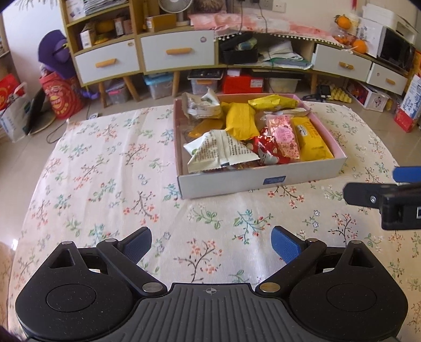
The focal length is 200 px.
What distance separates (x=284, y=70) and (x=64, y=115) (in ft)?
4.616

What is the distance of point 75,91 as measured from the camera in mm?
1020

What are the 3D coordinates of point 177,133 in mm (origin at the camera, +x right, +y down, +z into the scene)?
(-51, -58, 301)

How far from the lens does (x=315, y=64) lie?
915 mm

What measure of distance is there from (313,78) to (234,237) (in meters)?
1.213

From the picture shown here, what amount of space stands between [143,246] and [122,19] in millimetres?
1201

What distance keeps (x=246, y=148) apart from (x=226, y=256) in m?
0.126

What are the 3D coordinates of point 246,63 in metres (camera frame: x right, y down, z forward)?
(0.190, -0.572, 0.948)

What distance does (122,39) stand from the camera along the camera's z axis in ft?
2.571

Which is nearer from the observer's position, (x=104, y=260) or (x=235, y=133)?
(x=104, y=260)

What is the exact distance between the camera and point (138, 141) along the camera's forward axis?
1.165 feet

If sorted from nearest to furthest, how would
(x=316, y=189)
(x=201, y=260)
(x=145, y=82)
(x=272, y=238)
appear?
(x=272, y=238)
(x=201, y=260)
(x=316, y=189)
(x=145, y=82)

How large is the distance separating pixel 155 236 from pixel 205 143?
13.0 centimetres

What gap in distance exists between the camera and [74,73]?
897mm

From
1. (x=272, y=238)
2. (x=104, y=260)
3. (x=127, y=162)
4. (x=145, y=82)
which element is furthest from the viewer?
(x=145, y=82)

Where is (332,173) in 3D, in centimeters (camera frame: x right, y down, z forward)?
(19.3, 0.1, 27.5)

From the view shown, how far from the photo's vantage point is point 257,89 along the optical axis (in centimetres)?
108.0

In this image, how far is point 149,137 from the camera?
14.26 inches

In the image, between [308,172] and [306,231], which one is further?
[308,172]

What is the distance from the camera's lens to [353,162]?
311mm

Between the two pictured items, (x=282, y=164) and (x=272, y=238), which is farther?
(x=282, y=164)

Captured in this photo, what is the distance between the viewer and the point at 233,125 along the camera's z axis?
30.4 centimetres

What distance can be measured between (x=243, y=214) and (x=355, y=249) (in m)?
0.179
